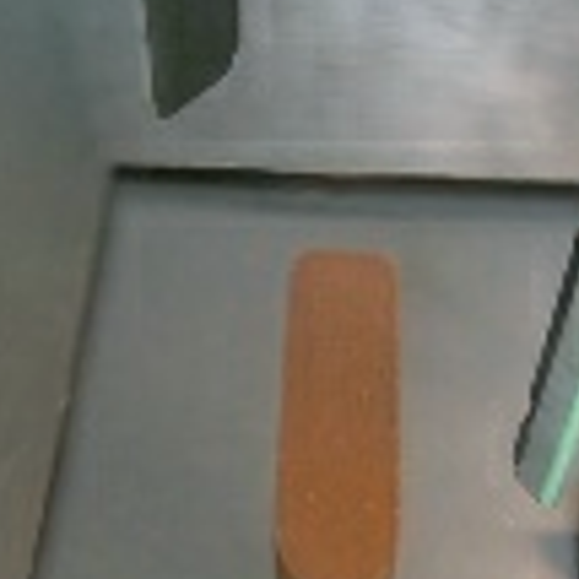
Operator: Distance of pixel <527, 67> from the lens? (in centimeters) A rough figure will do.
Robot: 40 cm
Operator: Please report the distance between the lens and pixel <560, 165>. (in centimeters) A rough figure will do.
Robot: 40 cm
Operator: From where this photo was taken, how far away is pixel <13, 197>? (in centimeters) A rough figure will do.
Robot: 36 cm
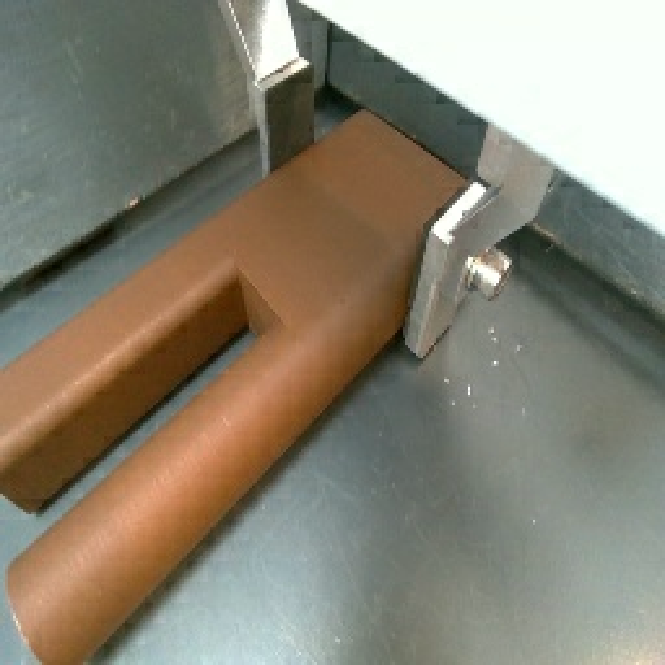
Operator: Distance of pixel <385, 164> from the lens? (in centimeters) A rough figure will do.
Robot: 16 cm
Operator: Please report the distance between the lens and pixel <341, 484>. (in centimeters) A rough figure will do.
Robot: 12 cm
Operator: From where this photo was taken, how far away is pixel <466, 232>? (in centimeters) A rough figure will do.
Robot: 11 cm
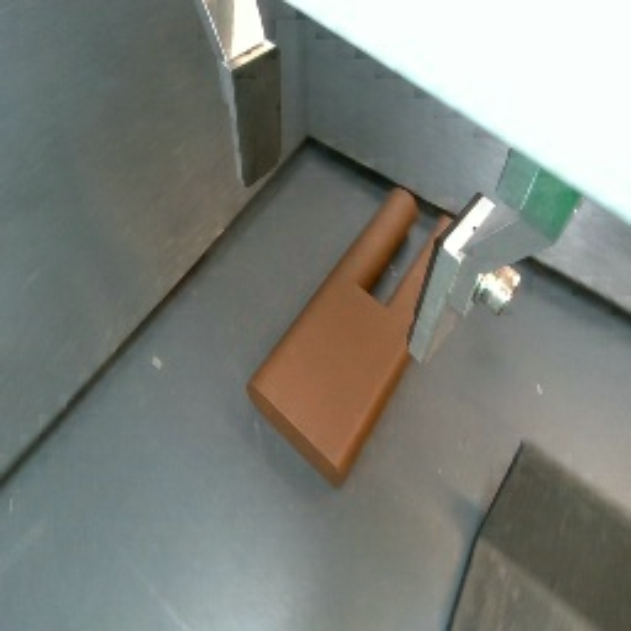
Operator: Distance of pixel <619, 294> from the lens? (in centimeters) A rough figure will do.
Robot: 24 cm
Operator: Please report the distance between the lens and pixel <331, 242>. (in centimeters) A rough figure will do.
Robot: 28 cm
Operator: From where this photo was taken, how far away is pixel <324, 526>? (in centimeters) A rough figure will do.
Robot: 19 cm
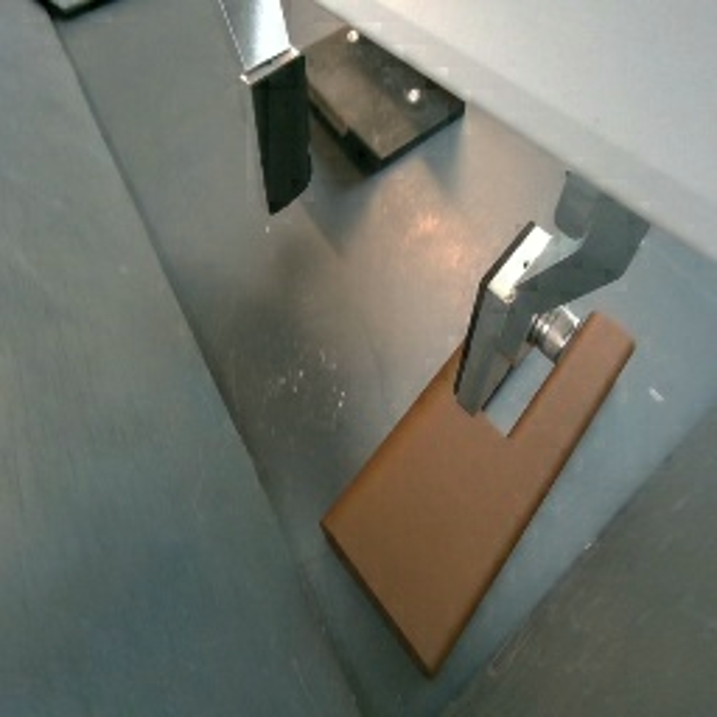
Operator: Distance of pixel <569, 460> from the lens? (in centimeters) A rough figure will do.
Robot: 21 cm
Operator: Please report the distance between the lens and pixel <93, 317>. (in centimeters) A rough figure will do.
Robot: 20 cm
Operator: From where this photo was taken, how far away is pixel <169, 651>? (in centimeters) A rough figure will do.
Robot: 13 cm
